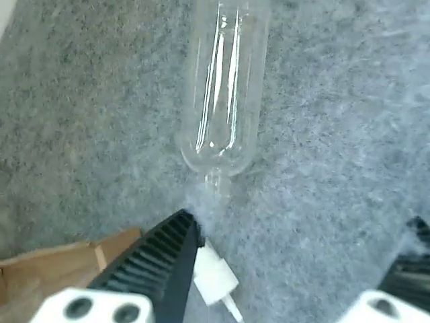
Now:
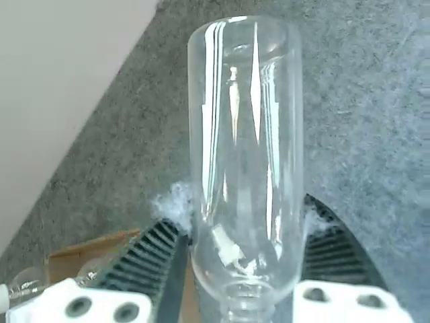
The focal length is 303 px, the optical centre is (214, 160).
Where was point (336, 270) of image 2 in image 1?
on the gripper
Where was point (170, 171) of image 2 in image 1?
[116, 145]
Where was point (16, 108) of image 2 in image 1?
out of view
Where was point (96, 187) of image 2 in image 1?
[12, 172]
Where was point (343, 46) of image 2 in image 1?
out of view
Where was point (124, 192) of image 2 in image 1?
[52, 180]
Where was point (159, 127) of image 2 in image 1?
[92, 76]
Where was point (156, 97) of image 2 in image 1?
[82, 27]
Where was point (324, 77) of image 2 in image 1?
out of view
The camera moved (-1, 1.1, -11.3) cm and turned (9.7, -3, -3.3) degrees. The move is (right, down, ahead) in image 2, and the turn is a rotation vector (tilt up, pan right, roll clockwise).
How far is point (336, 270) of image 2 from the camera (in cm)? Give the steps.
In image 1: it moves with the camera, so can't triangulate
Depth ~ 8.0 cm
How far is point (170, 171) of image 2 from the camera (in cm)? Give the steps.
In image 1: (116, 145)
Lens distortion: small
Without the rotation = (116, 145) rotated by (-9.7, 3, 3.3) degrees = (132, 191)
Shift in x = 132 - 170 = -38 px
Pixels from centre = 132 - 214 = -82 px
Depth = (focal length * move right - pixels from centre * move ahead) / shift = (303 * (-1) - (-82) * (-11.3)) / (-38) = (-303 - 926.6) / (-38) = -1229.6 / (-38) = 32.4 cm
